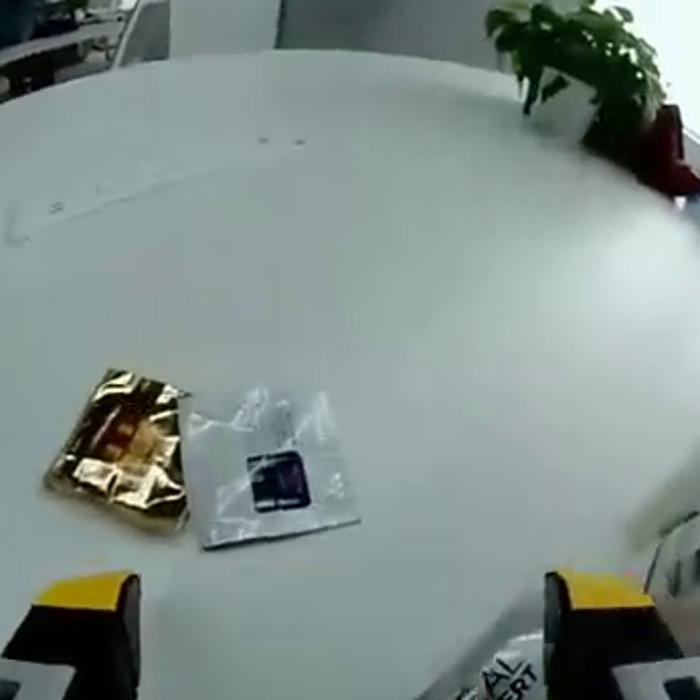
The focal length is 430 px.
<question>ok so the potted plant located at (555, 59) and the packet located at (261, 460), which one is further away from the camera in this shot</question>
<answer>The potted plant.</answer>
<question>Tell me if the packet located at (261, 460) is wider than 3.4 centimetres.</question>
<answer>Yes.</answer>
